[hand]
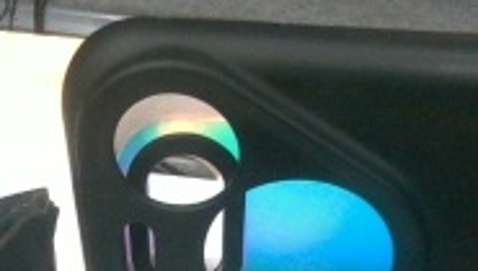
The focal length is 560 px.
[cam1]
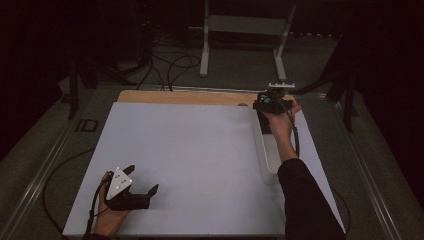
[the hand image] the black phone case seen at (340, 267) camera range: 0.078 m
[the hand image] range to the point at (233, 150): 0.071 m
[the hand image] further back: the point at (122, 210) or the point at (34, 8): the point at (34, 8)
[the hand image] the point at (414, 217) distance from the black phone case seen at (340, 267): 0.012 m
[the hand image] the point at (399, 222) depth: 0.075 m
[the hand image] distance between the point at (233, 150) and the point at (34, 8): 1.328 m
